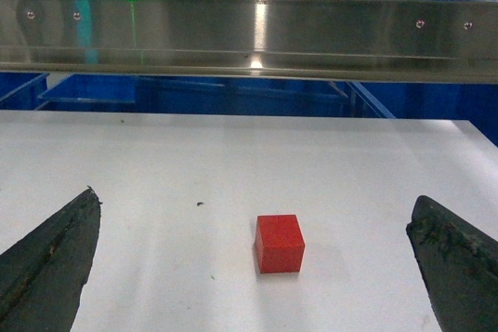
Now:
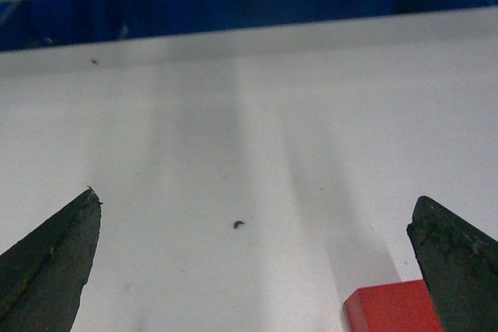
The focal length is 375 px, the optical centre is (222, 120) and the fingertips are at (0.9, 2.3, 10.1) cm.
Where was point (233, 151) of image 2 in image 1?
[203, 171]
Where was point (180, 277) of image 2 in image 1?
[162, 224]
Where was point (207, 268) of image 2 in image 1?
[178, 221]
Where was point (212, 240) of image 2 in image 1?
[183, 209]
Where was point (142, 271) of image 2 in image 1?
[139, 220]
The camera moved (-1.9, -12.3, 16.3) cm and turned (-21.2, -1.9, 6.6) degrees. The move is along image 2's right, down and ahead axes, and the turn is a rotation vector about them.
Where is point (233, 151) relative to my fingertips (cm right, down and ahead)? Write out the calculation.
In image 1: (203, 171)
Lens distortion: small
With the camera's turn undone = (203, 171) rotated by (21.2, 1.9, -6.6) degrees = (213, 32)
Disparity in y = 32 - 151 = -119 px
Pixels from centre = 32 - 120 = -88 px
Depth = (focal length · move down - pixels from centre · move ahead) / disparity = (375 · (-12.3) - (-88) · 16.3) / (-119) = (-4612.5 - (-1434.4)) / (-119) = -3178.1 / (-119) = 26.7 cm
Right of the camera = (x - centre x) · depth / focal length = (233 - 222) · 26.7 / 375 = 0.8 cm
Down from the camera = (y - centre y) · depth / focal length = (151 - 120) · 26.7 / 375 = 2.2 cm
From the fingertips = (right, down, depth) - fingertips = (0.8, 2.2, 26.7) - (0.9, 2.3, 10.1) = (-0.1, -0.1, 16.6) cm
Between the fingers? no
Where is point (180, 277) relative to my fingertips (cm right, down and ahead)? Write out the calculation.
In image 1: (162, 224)
Lens distortion: small
With the camera's turn undone = (162, 224) rotated by (21.2, 1.9, -6.6) degrees = (181, 88)
Disparity in y = 88 - 277 = -189 px
Pixels from centre = 88 - 120 = -32 px
Depth = (focal length · move down - pixels from centre · move ahead) / disparity = (375 · (-12.3) - (-32) · 16.3) / (-189) = (-4612.5 - (-521.6)) / (-189) = -4090.9 / (-189) = 21.6 cm
Right of the camera = (x - centre x) · depth / focal length = (180 - 222) · 21.6 / 375 = -2.4 cm
Down from the camera = (y - centre y) · depth / focal length = (277 - 120) · 21.6 / 375 = 9.0 cm
From the fingertips = (right, down, depth) - fingertips = (-2.4, 9.0, 21.6) - (0.9, 2.3, 10.1) = (-3.3, 6.7, 11.5) cm
Between the fingers? no
